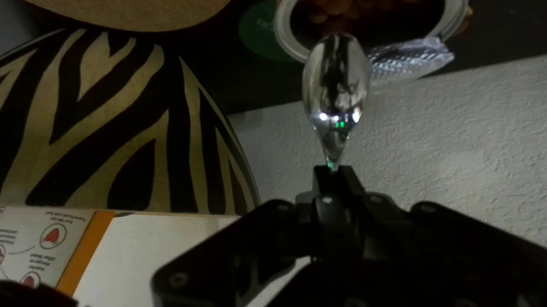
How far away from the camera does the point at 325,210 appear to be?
0.120 metres

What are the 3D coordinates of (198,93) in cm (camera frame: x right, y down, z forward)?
(-6.8, -5.5, 27.7)

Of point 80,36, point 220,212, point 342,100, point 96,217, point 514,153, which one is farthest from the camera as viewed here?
point 514,153

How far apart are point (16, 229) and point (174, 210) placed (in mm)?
92

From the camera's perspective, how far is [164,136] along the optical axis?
0.709ft

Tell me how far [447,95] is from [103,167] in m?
0.307

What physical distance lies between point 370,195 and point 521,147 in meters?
0.223

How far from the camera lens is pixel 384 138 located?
1.105 ft

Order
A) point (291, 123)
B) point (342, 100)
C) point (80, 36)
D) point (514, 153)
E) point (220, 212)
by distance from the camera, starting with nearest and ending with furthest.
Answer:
point (342, 100) → point (220, 212) → point (80, 36) → point (514, 153) → point (291, 123)

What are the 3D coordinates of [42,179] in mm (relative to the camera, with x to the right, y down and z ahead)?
(-126, 13, 170)

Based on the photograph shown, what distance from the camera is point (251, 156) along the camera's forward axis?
43.8 cm

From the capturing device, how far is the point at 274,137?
0.420 m

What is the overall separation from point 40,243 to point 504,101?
37.0 centimetres

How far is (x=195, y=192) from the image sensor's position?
0.211 m

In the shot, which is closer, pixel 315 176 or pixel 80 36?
pixel 315 176

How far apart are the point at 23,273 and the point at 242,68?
238 millimetres

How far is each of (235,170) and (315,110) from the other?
0.393 feet

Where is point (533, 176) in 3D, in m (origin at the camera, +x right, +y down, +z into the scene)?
(0.217, 0.018, 0.264)

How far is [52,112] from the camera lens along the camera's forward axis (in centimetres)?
19.2

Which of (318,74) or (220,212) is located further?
(220,212)

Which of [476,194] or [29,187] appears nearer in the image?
[29,187]

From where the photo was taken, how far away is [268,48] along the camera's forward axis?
275mm

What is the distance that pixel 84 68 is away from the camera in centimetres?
22.1
